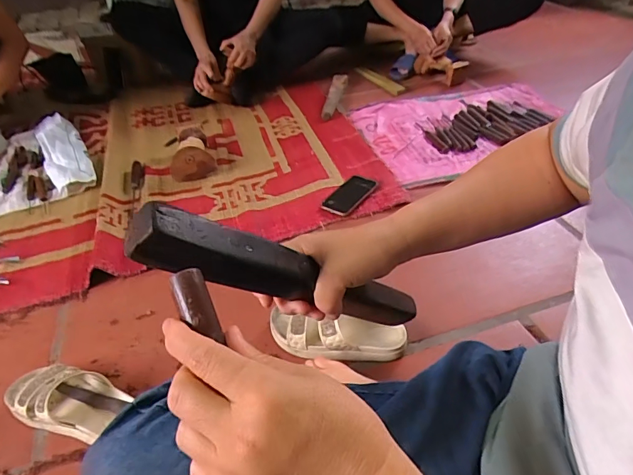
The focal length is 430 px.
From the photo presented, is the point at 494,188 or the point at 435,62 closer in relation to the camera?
the point at 494,188

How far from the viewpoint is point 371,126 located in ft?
4.145

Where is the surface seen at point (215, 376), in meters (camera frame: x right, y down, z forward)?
(-0.051, 0.071, 0.222)

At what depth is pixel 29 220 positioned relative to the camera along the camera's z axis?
1.003m

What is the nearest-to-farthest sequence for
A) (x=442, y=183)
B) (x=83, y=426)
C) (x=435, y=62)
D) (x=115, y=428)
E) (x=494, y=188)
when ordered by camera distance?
(x=115, y=428)
(x=494, y=188)
(x=83, y=426)
(x=442, y=183)
(x=435, y=62)

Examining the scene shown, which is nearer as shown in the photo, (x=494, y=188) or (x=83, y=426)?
(x=494, y=188)

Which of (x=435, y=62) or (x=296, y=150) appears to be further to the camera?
(x=435, y=62)

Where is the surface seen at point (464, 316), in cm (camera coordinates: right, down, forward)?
(26.5, 14.1, 78.0)

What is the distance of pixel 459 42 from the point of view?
1654mm

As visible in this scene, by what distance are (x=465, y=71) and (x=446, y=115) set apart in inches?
10.58

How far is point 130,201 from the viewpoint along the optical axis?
1.046 metres

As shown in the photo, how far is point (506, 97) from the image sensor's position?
1331 millimetres

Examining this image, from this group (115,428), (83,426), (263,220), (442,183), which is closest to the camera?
(115,428)

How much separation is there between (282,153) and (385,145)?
0.281 meters

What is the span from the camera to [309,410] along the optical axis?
212 mm

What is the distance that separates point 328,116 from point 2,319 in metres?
0.939

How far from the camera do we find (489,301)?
2.570 ft

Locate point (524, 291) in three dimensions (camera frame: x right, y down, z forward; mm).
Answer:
(375, 98, 784)

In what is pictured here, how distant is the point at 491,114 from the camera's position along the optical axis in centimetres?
124.6

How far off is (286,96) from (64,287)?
888mm

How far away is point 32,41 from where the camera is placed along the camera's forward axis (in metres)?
1.674

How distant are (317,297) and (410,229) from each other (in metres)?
0.102

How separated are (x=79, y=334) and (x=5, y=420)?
0.161 metres
